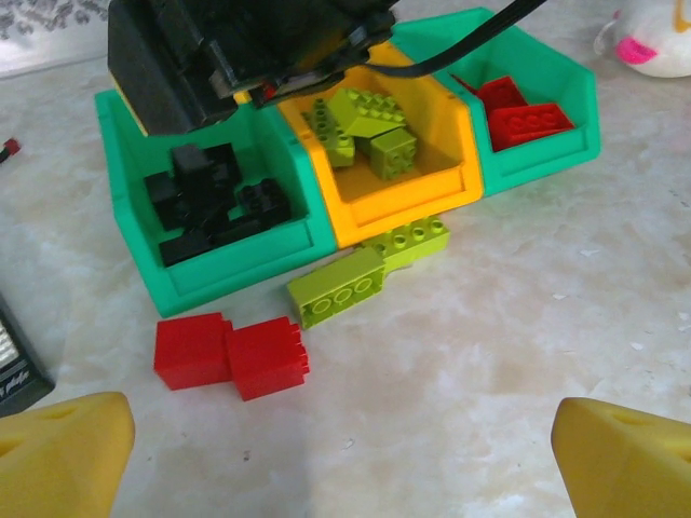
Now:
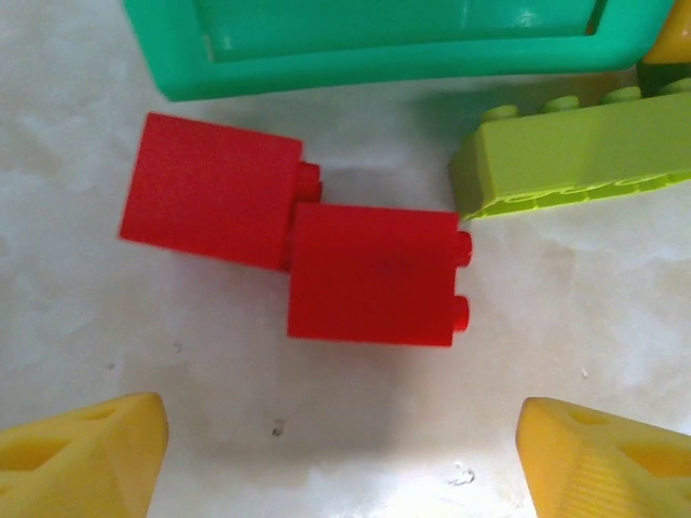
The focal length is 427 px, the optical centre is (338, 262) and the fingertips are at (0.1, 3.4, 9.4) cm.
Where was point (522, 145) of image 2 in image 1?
[303, 285]
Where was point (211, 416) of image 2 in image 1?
[208, 464]
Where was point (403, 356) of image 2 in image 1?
[298, 395]
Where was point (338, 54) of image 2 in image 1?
[226, 278]
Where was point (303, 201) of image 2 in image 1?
[227, 334]
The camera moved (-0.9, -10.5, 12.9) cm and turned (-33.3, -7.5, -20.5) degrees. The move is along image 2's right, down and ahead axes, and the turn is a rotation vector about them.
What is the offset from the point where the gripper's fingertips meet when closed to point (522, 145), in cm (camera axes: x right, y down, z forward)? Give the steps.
In image 1: (303, 285)
Lens distortion: small
Corrected for the turn = (303, 285) rotated by (33.3, 7.5, 20.5) degrees = (402, 14)
Parallax in y = 14 - 145 = -131 px
Pixels from centre = 14 - 262 = -248 px
Depth = (focal length * move down - pixels from centre * move ahead) / parallax = (427 * (-10.5) - (-248) * 12.9) / (-131) = (-4483.5 - (-3199.2)) / (-131) = -1284.3 / (-131) = 9.8 cm
Right of the camera = (x - centre x) * depth / focal length = (522 - 338) * 9.8 / 427 = 4.2 cm
Down from the camera = (y - centre y) * depth / focal length = (145 - 262) * 9.8 / 427 = -2.7 cm
Offset = (right, down, depth) - fingertips = (4.2, -2.7, 9.8) - (0.1, 3.4, 9.4) = (4.1, -6.1, 0.4) cm
Between the fingers? no
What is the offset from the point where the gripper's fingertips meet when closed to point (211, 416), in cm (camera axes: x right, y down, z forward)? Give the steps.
In image 1: (208, 464)
Lens distortion: small
Corrected for the turn = (208, 464) rotated by (33.3, 7.5, 20.5) degrees = (260, 162)
Parallax in y = 162 - 416 = -254 px
Pixels from centre = 162 - 262 = -100 px
Depth = (focal length * move down - pixels from centre * move ahead) / parallax = (427 * (-10.5) - (-100) * 12.9) / (-254) = (-4483.5 - (-1290)) / (-254) = -3193.5 / (-254) = 12.6 cm
Right of the camera = (x - centre x) * depth / focal length = (211 - 338) * 12.6 / 427 = -3.7 cm
Down from the camera = (y - centre y) * depth / focal length = (416 - 262) * 12.6 / 427 = 4.5 cm
Offset = (right, down, depth) - fingertips = (-3.7, 4.5, 12.6) - (0.1, 3.4, 9.4) = (-3.8, 1.1, 3.2) cm
Between the fingers? no
